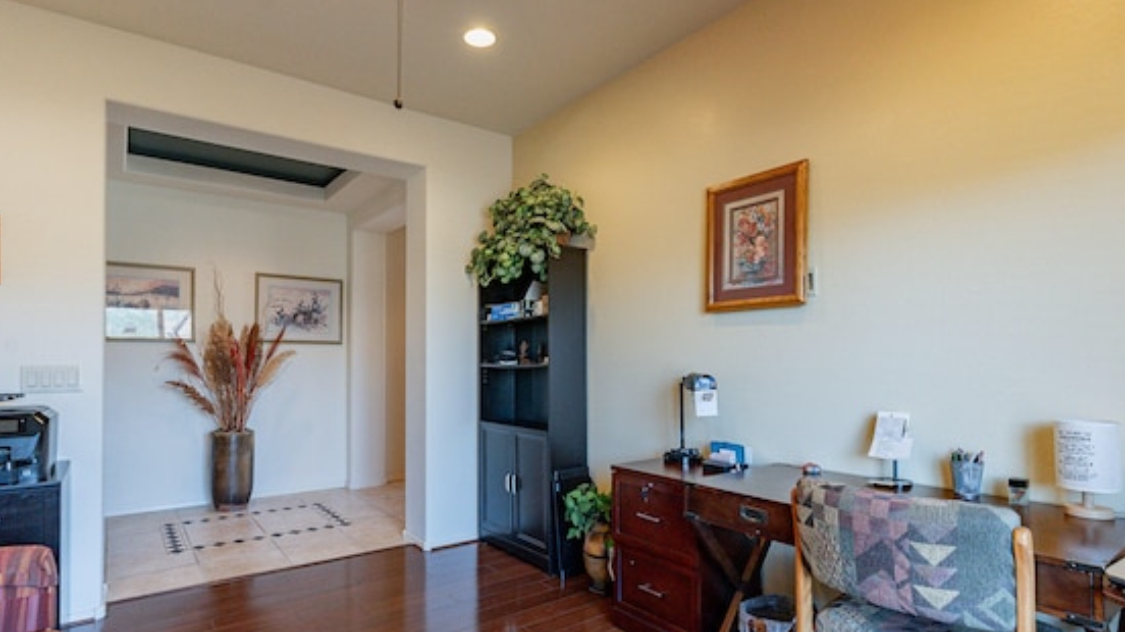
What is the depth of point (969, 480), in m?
1.900
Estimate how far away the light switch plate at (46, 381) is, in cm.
269.3
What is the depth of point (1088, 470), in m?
1.664
